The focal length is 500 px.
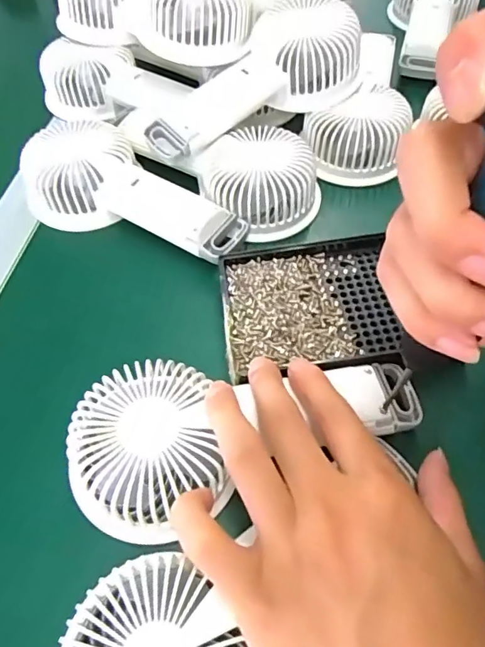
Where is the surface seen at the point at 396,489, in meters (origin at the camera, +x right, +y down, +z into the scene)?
(0.060, 0.065, 0.195)

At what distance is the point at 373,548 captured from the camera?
0.588 ft

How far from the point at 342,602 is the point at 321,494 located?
0.038 metres

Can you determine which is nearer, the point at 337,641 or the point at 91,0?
the point at 337,641

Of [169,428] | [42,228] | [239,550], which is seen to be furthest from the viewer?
[42,228]

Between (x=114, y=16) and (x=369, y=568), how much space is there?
0.450 meters

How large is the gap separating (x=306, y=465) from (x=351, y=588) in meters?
0.048

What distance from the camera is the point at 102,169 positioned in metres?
0.349

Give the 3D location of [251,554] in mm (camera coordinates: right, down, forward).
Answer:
(3, 89, 190)

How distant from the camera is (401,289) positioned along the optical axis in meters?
0.176

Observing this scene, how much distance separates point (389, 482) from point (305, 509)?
35 millimetres

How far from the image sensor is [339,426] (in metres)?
0.221

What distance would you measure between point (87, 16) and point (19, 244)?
21.3cm

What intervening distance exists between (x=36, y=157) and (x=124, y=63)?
135 millimetres

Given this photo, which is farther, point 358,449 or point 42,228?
point 42,228

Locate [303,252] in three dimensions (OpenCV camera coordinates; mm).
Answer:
(40, -47, 329)

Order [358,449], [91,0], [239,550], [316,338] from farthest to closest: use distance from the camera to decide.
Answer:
[91,0], [316,338], [358,449], [239,550]

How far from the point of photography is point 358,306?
308 millimetres

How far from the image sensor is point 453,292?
160 mm

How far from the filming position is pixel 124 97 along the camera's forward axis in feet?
1.371

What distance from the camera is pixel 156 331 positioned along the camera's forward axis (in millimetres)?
326

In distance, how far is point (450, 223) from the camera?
0.477ft

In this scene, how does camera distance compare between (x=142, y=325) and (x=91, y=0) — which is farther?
(x=91, y=0)
